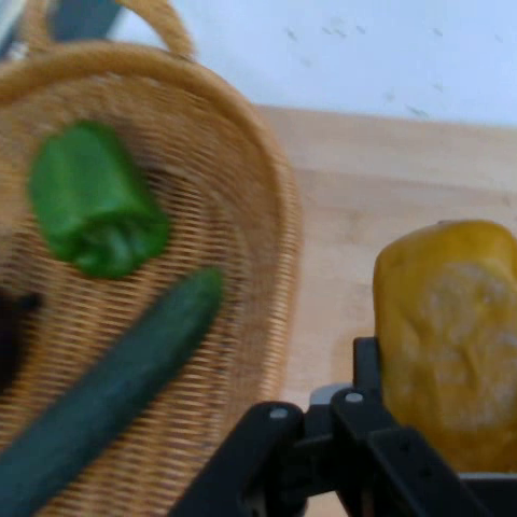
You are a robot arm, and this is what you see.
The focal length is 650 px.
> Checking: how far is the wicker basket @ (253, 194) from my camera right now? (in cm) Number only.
40.4
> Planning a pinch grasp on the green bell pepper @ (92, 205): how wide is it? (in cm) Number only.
6.3
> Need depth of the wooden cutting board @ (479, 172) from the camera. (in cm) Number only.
40.6
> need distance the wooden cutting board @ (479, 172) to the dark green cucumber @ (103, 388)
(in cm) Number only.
25.0
